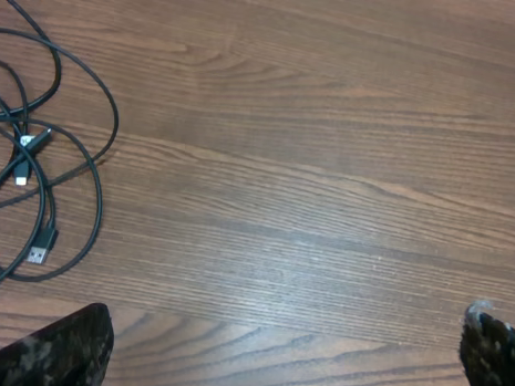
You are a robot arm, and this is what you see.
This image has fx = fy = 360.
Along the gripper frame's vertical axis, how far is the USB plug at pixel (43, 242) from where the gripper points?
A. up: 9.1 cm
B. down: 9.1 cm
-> B
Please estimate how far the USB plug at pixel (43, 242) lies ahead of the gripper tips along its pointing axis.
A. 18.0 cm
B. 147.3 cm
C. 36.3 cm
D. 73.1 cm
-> A
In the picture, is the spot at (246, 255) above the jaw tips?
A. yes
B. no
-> A
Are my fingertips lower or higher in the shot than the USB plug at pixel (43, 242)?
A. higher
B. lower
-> B
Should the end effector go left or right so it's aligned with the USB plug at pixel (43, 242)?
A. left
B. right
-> A
